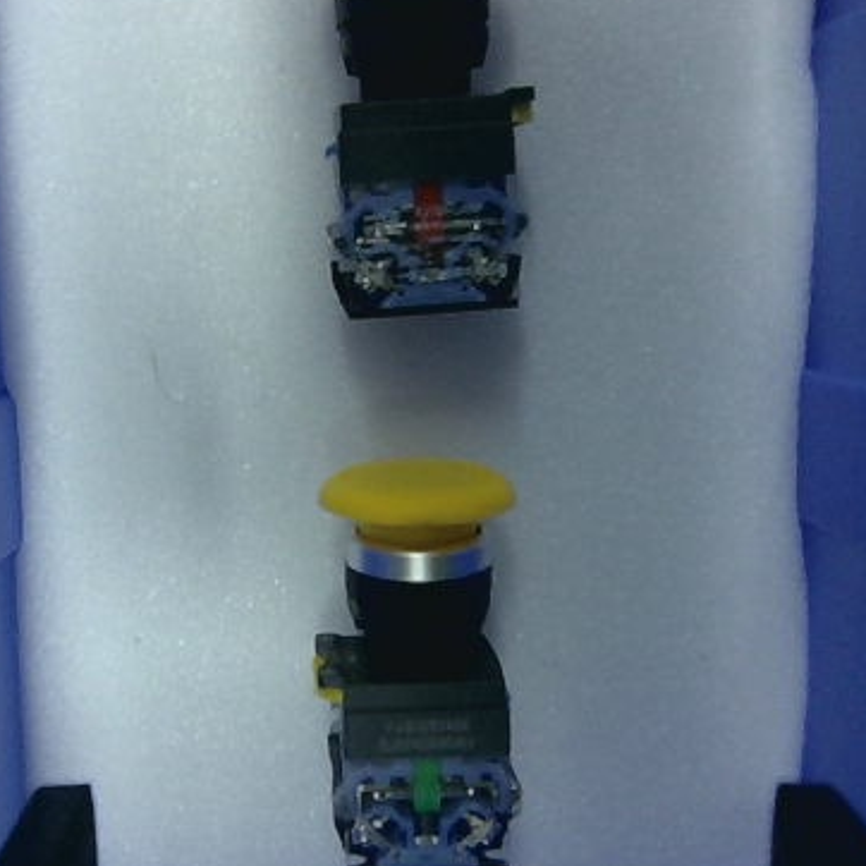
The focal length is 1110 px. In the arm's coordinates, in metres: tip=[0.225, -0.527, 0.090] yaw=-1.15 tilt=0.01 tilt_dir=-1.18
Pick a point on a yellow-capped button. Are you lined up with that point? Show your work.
Yellow-capped button: at (417, 642)
Going straight down, the gripper lands at: (423, 696)
Offset right in the image: about -0.001 m
Offset up in the image: about 0.008 m
Image right, in the arm's axes = (cos(yaw), sin(yaw)) = (cos(-1.15), sin(-1.15)) = (0.408, -0.913)
Image up, in the arm's axes = (-sin(yaw), cos(yaw)) = (0.913, 0.408)
Move = offset right * image right + offset up * image up = -0.001 * (0.408, -0.913) + 0.008 * (0.913, 0.408) = (0.007, 0.004) m
Goal = tip + move = (0.225, -0.527) + (0.007, 0.004) = (0.232, -0.523) m
Length of the move = sqrt(0.007^2 + 0.004^2) = 0.008 m
Lined up (within 0.02 m)? 0.008 < 0.02, so yes
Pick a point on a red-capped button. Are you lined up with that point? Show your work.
Red-capped button: at (412, 94)
Going straight down, the gripper lands at: (423, 696)
Offset right in the image: about 0.000 m
Offset up in the image: about 0.110 m
Image right, in the arm's axes = (cos(yaw), sin(yaw)) = (cos(-1.15), sin(-1.15)) = (0.408, -0.913)
Image up, in the arm's axes = (-sin(yaw), cos(yaw)) = (0.913, 0.408)
Move = offset right * image right + offset up * image up = 0.000 * (0.408, -0.913) + 0.110 * (0.913, 0.408) = (0.100, 0.045) m
Goal = tip + move = (0.225, -0.527) + (0.100, 0.045) = (0.325, -0.482) m
Length of the move = sqrt(0.100^2 + 0.045^2) = 0.110 m
Lined up (within 0.02 m)? 0.110 >= 0.02, so no
